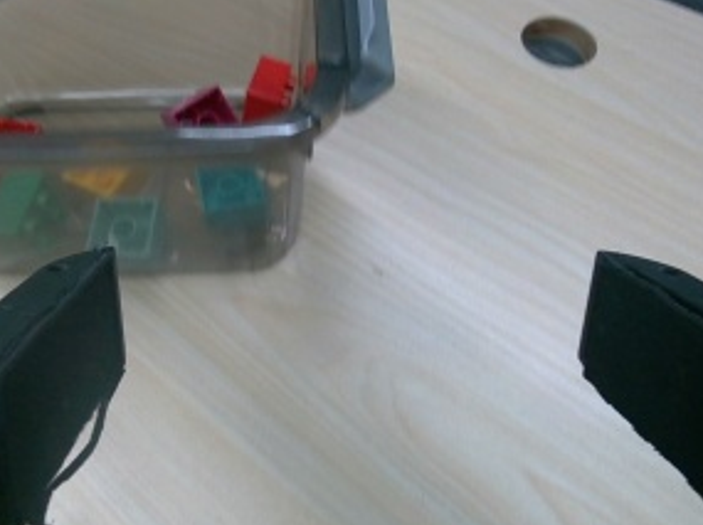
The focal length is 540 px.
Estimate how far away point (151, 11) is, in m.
0.30
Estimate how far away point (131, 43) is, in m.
0.32
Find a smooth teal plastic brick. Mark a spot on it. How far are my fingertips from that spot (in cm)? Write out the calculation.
Where the fingertips would meet: at (344, 267), depth ≈ 11.2 cm
Smooth teal plastic brick: at (233, 188), depth ≈ 19.4 cm
Ahead = object depth − fingertip depth = 19.4 − 11.2 = 8.2 cm
Right of the fingertips ≈ -3.4 cm
Down from the fingertips ≈ -2.4 cm
Total distance = √(ahead² + right² + down²) = √(8.2² + (-3.4)² + (-2.4)²) = 9.2 cm
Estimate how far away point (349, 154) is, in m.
0.32
